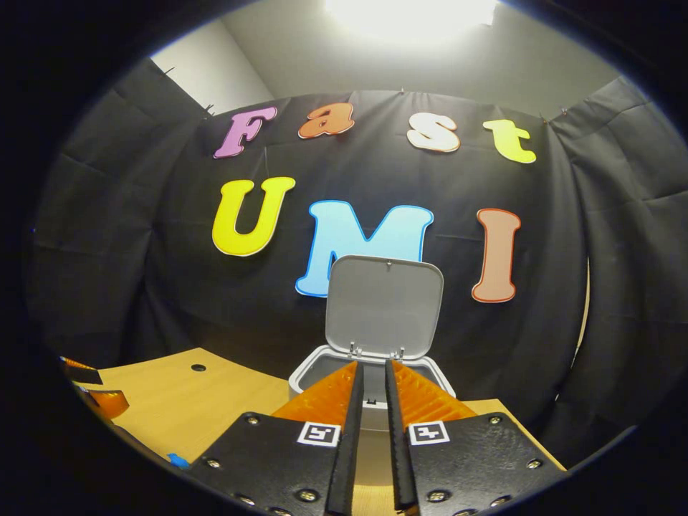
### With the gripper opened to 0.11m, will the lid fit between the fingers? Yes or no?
No

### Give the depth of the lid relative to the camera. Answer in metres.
0.374

